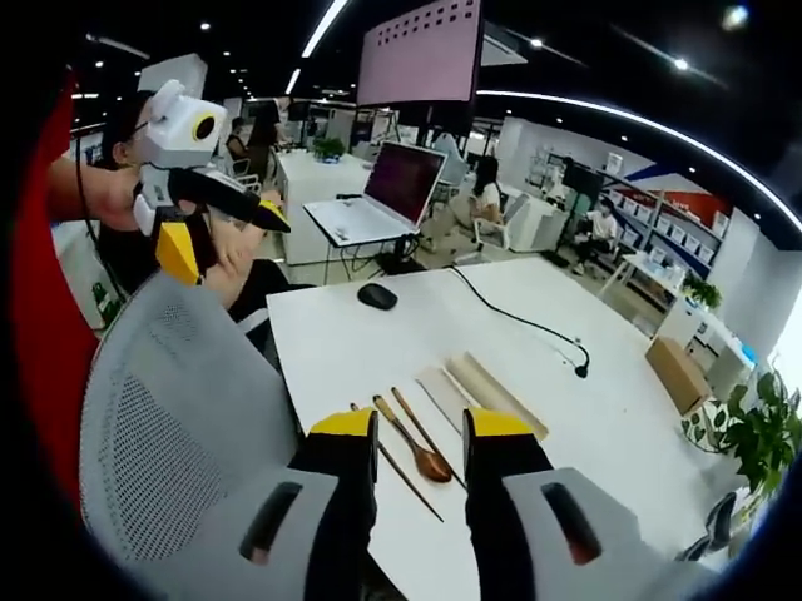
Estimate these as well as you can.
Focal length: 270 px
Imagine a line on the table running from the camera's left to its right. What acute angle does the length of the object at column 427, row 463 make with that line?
50°
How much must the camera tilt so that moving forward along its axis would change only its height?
56°
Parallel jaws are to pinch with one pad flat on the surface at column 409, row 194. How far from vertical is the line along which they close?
76°
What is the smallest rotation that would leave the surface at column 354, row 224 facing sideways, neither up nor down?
87°
